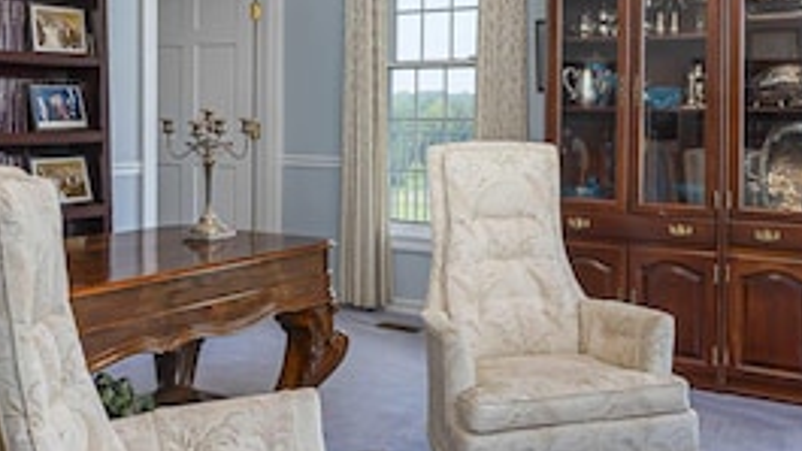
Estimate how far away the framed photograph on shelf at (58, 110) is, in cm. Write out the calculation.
Edges: (29, 107), (87, 107)
True span ≈ 26.8 cm
Apparent span = 87 - 29 = 58 px
Focal length ≈ 990 px
Depth = focal length × true span / apparent span = 990 × 26.8 / 58 = 457.4 cm
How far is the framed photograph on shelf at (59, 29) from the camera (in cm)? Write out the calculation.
Edges: (29, 29), (89, 29)
True span ≈ 27.3 cm
Apparent span = 89 - 29 = 60 px
Depth = focal length × true span / apparent span = 990 × 27.3 / 60 = 450.4 cm
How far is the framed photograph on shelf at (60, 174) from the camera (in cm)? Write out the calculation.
Edges: (29, 171), (89, 171)
True span ≈ 27.4 cm
Apparent span = 89 - 29 = 60 px
Depth = focal length × true span / apparent span = 990 × 27.4 / 60 = 452.1 cm
